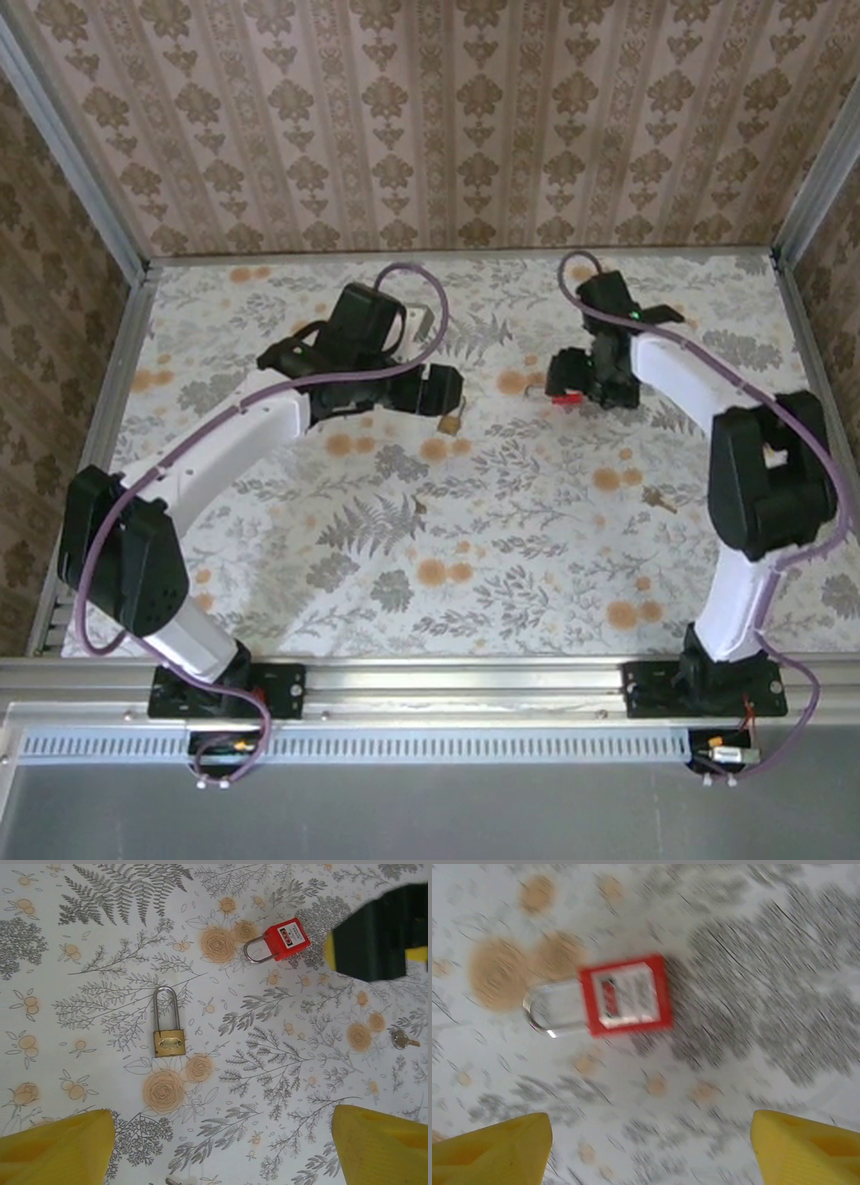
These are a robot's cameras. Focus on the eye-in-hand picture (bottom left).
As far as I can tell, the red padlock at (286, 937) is 31.1 centimetres from the camera.
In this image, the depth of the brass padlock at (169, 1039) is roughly 25.5 centimetres.
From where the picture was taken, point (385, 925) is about 18.9 centimetres away.
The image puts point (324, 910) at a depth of 36.6 centimetres.
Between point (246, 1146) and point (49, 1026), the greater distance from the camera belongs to point (246, 1146).
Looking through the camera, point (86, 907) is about 26.5 centimetres away.
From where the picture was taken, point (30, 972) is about 23.8 centimetres away.
